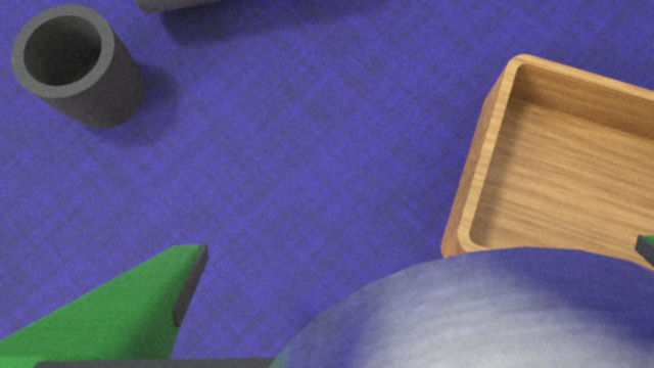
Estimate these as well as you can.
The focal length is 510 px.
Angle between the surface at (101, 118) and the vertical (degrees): 5°
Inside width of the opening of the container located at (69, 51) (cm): 3 centimetres
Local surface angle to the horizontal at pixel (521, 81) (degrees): 90°
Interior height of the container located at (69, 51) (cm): 3 centimetres
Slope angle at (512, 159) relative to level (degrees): 0°
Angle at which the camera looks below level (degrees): 75°
